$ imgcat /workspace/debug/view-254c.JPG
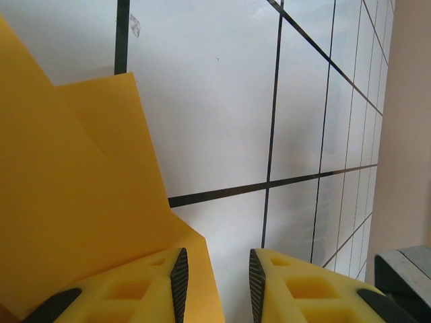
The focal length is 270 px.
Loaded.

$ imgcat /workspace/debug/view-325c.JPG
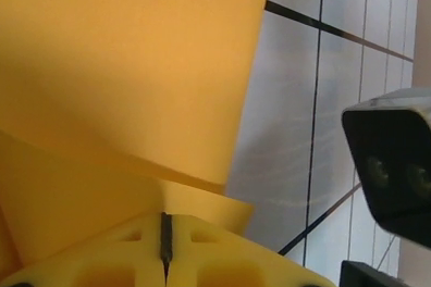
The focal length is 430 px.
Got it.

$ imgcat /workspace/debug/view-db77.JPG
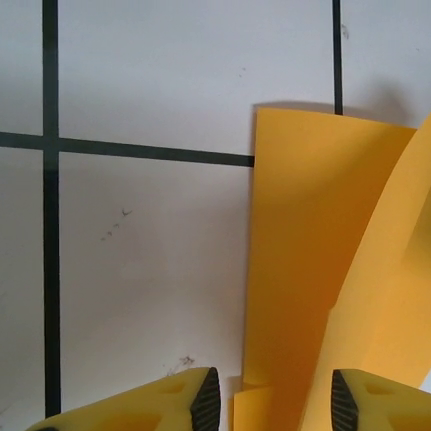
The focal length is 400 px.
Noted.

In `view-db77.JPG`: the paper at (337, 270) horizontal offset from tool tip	Right 1 inch
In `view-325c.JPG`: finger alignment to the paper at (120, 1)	Left 0 inches, up 2 inches
